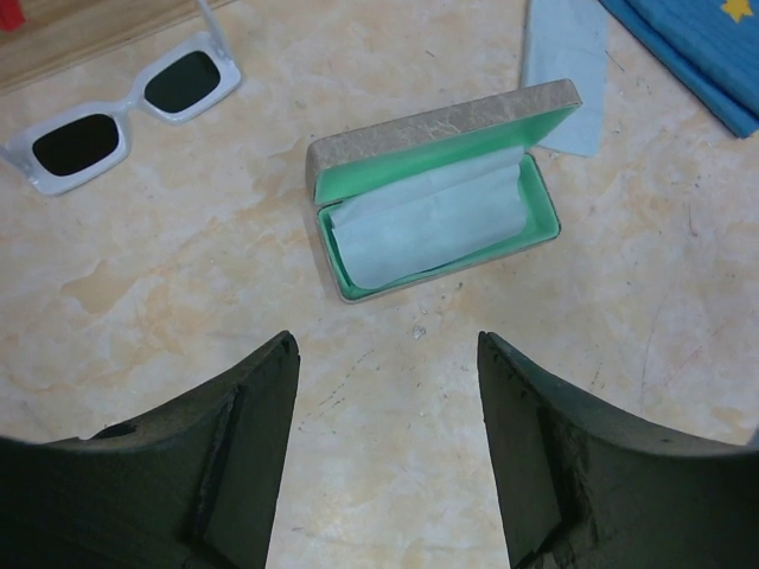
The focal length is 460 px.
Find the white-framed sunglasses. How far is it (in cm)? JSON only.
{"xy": [125, 113], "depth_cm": 29.7}
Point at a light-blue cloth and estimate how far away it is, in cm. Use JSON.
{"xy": [427, 227], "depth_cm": 31.4}
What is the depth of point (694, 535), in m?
0.049
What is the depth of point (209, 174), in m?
0.302
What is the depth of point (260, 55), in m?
0.321
